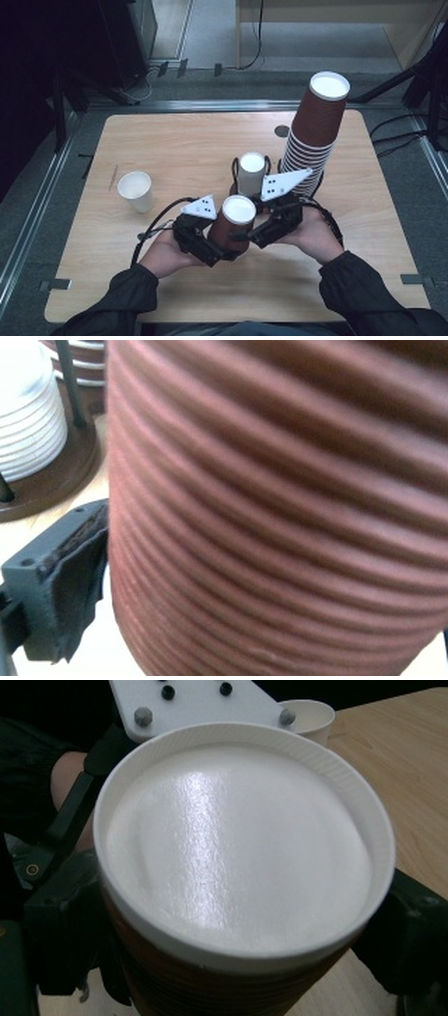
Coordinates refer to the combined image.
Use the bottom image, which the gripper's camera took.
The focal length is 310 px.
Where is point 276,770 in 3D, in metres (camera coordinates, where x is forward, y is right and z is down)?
(0.078, 0.013, -0.020)

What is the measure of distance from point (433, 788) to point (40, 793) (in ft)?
1.270

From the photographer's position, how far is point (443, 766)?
372mm

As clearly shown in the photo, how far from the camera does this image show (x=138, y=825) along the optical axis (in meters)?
0.065

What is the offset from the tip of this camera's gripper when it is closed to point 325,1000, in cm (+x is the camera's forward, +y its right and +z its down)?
(9.5, 6.9, 9.4)

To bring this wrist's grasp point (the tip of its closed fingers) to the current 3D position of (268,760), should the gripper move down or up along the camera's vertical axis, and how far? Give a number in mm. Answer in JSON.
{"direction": "up", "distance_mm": 29}

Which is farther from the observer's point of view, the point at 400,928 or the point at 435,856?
the point at 435,856

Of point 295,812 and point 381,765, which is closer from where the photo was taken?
point 295,812

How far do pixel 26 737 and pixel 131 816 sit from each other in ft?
0.732

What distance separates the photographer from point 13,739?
0.221 meters

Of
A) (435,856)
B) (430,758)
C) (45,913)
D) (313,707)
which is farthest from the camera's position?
(430,758)

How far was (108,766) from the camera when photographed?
13.6cm

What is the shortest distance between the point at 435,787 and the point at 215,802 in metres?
0.362

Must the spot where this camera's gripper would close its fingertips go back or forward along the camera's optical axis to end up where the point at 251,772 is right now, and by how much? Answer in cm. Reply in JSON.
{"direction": "back", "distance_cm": 3.6}

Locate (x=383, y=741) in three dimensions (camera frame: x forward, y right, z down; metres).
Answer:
(0.426, 0.210, -0.143)

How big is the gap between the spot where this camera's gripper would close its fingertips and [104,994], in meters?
0.174

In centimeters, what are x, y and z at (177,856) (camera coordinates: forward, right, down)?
(6.3, -1.0, 0.2)

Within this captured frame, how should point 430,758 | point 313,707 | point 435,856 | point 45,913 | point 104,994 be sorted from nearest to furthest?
point 45,913, point 104,994, point 435,856, point 313,707, point 430,758

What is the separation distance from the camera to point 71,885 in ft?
0.229

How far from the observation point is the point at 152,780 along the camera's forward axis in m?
0.071

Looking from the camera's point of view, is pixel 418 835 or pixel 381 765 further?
pixel 381 765

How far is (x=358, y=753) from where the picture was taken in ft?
1.342

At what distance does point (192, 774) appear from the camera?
7.4 cm

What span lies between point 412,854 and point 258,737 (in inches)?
10.37

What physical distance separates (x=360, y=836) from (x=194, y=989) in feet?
0.161

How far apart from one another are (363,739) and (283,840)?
1.413 ft

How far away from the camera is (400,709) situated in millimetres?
483
